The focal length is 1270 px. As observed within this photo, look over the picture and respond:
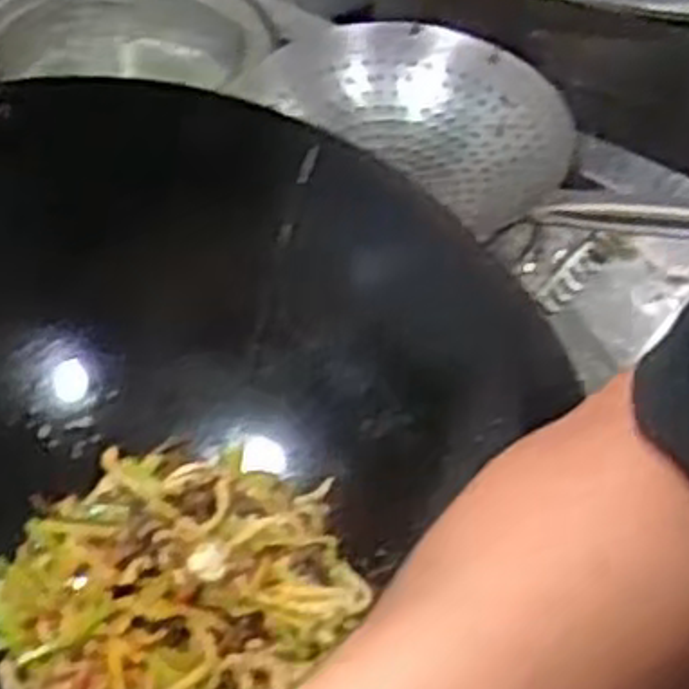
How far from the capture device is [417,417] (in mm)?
828

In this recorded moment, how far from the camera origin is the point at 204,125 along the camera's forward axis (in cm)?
81.7

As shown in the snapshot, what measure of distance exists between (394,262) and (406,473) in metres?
0.138

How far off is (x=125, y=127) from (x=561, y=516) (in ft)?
1.662

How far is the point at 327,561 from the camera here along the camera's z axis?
0.789m

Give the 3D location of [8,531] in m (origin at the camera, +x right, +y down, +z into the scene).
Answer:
(-0.207, 0.115, 0.787)

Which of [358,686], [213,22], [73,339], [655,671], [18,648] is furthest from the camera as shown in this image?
[213,22]

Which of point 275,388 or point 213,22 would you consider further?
point 213,22

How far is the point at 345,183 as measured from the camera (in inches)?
32.94

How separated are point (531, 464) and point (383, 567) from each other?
40.7 cm

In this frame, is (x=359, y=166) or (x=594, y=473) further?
(x=359, y=166)

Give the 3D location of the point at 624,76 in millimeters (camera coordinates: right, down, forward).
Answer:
(286, -273, 1277)

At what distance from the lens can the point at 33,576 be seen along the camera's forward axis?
745mm

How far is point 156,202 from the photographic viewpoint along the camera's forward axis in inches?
31.68

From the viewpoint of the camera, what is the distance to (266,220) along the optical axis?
828 millimetres

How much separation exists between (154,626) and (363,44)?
0.700m

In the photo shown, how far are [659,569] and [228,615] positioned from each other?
42.6 cm

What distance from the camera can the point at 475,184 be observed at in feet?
3.907

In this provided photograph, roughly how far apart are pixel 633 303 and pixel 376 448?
341mm

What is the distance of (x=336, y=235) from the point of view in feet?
2.730

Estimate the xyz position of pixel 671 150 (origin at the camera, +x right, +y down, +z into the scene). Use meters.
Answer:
(0.357, -0.212, 1.370)

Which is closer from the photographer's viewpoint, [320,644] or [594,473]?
[594,473]

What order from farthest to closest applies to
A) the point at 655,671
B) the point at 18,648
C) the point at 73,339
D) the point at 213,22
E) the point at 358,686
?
the point at 213,22 → the point at 73,339 → the point at 18,648 → the point at 655,671 → the point at 358,686
